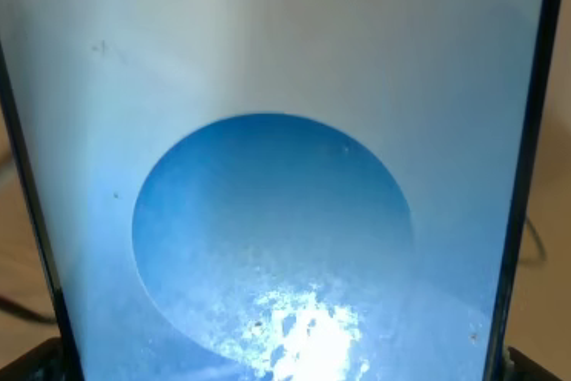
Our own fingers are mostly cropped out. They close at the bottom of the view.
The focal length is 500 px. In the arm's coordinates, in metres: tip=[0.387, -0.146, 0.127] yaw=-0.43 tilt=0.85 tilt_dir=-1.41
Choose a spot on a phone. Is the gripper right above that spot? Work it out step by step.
Phone: at (272, 71)
Where the gripper would land: (283, 370)
Gap right in the image ≈ 0.016 m (measured in the arm's xy plane; from this camera angle, the point appears left of the landing spot)
Gap up in the image ≈ 0.046 m
Image right, in the arm's axes = (cos(yaw), sin(yaw)) = (cos(-0.43), sin(-0.43)) = (0.909, -0.417)
Image up, in the arm's axes = (-sin(yaw), cos(yaw)) = (0.417, 0.909)
Move = gap right * image right + gap up * image up = 0.016 * (0.909, -0.417) + 0.046 * (0.417, 0.909) = (0.034, 0.035) m
Goal = tip + move = (0.387, -0.146) + (0.034, 0.035) = (0.421, -0.111) m
Distance to move = sqrt(0.034^2 + 0.035^2) = 0.049 m
Lined up (within 0.02 m)? 0.049 >= 0.02, so no
